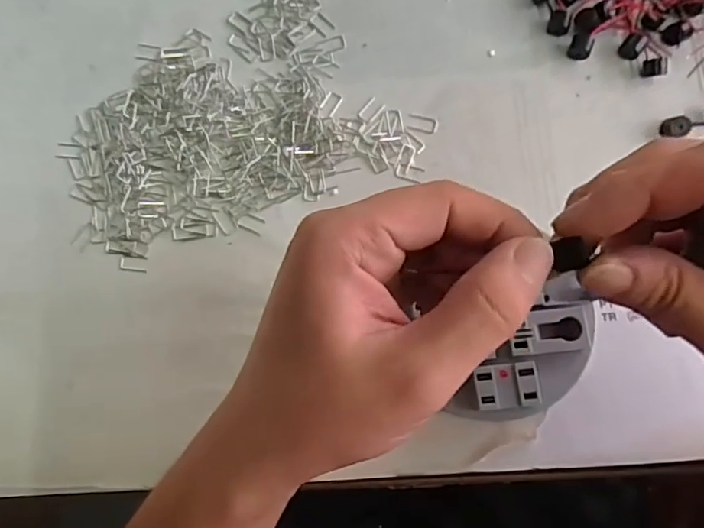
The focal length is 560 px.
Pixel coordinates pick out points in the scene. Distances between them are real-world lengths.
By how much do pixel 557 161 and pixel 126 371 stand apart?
0.866 ft

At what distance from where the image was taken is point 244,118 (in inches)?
12.43

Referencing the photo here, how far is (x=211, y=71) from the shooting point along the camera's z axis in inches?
12.67

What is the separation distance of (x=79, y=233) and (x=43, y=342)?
6.2 cm

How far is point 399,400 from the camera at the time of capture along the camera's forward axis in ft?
0.553

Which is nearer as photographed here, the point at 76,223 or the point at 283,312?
the point at 283,312

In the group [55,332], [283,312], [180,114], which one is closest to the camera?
[283,312]

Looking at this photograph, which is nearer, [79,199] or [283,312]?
[283,312]

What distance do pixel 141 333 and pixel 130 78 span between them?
152 mm

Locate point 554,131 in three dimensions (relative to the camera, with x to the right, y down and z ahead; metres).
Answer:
(0.112, -0.074, 0.325)

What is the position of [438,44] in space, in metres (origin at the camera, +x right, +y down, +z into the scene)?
(0.049, -0.128, 0.333)

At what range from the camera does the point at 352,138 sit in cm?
31.7

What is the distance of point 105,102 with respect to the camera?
0.315m

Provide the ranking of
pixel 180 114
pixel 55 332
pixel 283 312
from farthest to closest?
pixel 180 114 → pixel 55 332 → pixel 283 312

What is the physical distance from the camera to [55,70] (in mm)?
321

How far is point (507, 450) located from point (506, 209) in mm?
145

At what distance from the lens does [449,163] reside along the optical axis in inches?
12.50

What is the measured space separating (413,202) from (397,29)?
0.190 m

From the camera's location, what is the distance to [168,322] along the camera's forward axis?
30.3cm

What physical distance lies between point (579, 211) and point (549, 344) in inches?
4.37

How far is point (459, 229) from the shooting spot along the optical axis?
0.192 meters

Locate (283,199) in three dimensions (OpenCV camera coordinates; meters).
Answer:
(-0.039, -0.036, 0.310)
